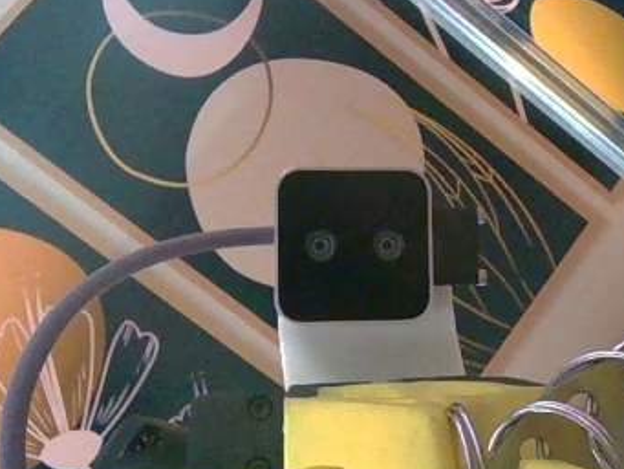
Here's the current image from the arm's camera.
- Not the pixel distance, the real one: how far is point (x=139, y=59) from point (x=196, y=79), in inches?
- roughly 2.4 in
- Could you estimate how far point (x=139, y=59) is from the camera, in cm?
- roughly 78.0 cm
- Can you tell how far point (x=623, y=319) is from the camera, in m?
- roughly 0.791 m
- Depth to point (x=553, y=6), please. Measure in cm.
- roughly 68.6 cm
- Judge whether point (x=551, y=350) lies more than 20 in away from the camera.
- yep
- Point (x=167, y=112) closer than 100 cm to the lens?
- yep
